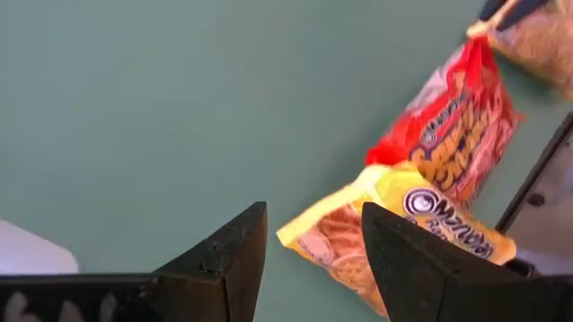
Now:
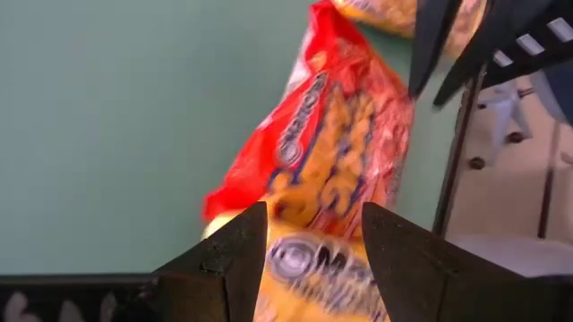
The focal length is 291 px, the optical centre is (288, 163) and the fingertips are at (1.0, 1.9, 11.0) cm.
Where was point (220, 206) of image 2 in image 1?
[376, 158]
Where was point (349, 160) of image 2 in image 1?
[462, 154]
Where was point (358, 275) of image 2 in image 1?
[451, 228]
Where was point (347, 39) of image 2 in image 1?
[487, 67]
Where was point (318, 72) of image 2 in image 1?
[461, 86]
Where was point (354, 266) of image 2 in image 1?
[453, 221]
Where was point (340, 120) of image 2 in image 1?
[466, 124]
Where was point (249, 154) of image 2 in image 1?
[399, 129]
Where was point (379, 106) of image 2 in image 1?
[491, 121]
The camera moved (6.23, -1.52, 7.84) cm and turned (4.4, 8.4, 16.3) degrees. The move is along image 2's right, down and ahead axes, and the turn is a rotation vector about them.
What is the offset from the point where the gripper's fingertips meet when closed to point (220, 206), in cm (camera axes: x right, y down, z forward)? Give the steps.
Same point in image 1: (376, 158)
Lens distortion: small
Without the rotation = (376, 158) rotated by (-4.4, -8.4, -16.3) degrees = (330, 162)
Disparity in x = 330 − 220 = 110 px
Pixels from centre = 330 − 288 = 42 px
Depth = (focal length × move right − pixels from centre × move ahead) ÷ disparity = (291 × 6.23 − 42 × 7.84) ÷ 110 = (1812.93 − 329.28) ÷ 110 = 1483.65 ÷ 110 = 13.5 cm
Right of the camera = (x − centre x) × depth ÷ focal length = (220 − 288) × 13.5 ÷ 291 = -3.2 cm
Down from the camera = (y − centre y) × depth ÷ focal length = (206 − 163) × 13.5 ÷ 291 = 2.0 cm
From the fingertips = (right, down, depth) − fingertips = (-3.2, 2.0, 13.5) − (1.0, 1.9, 11.0) = (-4.2, 0.1, 2.5) cm
Between the fingers? no
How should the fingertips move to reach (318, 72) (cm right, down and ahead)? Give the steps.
Same point in image 1: (461, 86)
Lens distortion: small
Without the rotation = (461, 86) rotated by (-4.4, -8.4, -16.3) degrees = (383, 78)
Disparity in x = 383 − 318 = 65 px
Pixels from centre = 383 − 288 = 95 px
Depth = (focal length × move right − pixels from centre × move ahead) ÷ disparity = (291 × 6.23 − 95 × 7.84) ÷ 65 = (1812.93 − 744.8) ÷ 65 = 1068.13 ÷ 65 = 16.4 cm
Right of the camera = (x − centre x) × depth ÷ focal length = (318 − 288) × 16.4 ÷ 291 = 1.7 cm
Down from the camera = (y − centre y) × depth ÷ focal length = (72 − 163) × 16.4 ÷ 291 = -5.1 cm
From the fingertips = (right, down, depth) − fingertips = (1.7, -5.1, 16.4) − (1.0, 1.9, 11.0) = (0.7, -7.0, 5.4) cm
Between the fingers? no
